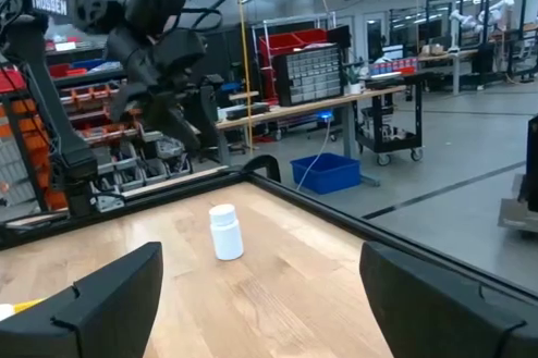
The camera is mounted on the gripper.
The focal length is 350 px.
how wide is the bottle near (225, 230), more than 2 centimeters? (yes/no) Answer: Yes
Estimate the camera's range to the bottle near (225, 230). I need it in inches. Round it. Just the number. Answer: 19
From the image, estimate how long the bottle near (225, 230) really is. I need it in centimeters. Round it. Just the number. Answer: 8
